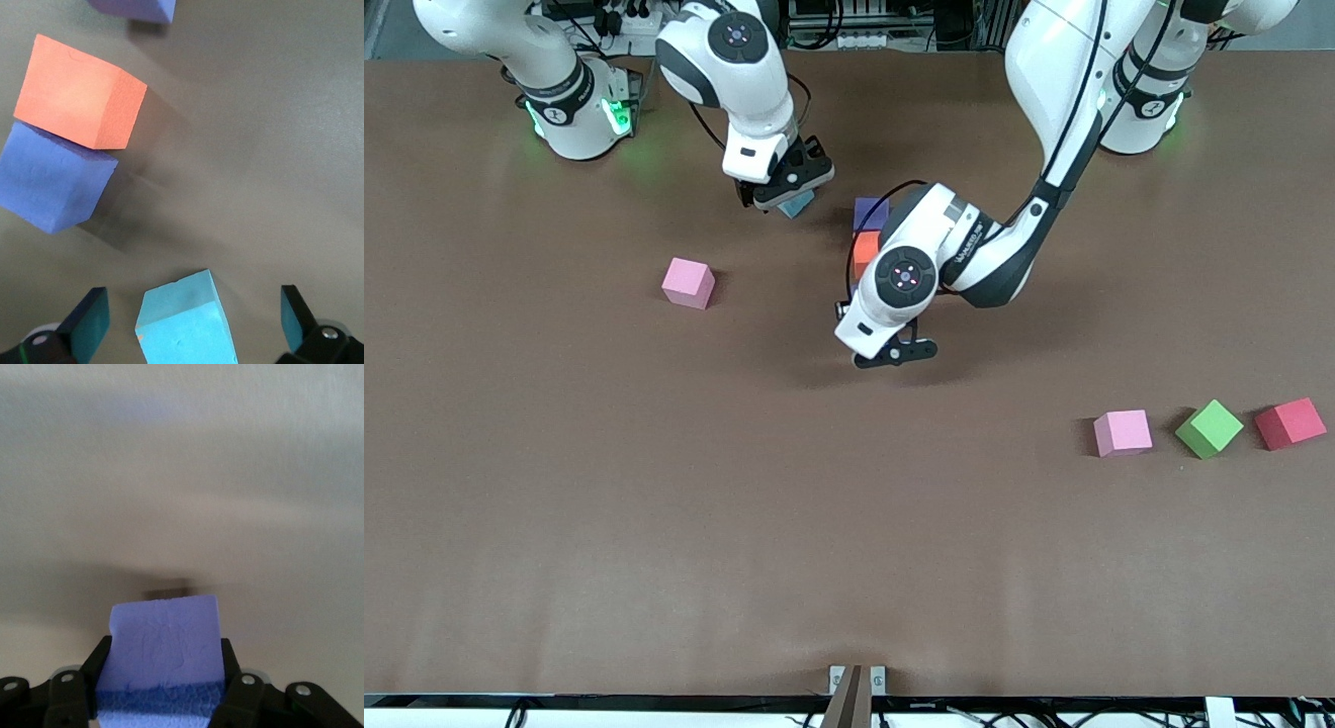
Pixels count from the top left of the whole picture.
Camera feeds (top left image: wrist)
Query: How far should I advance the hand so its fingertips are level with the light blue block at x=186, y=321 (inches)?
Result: 1.5 in
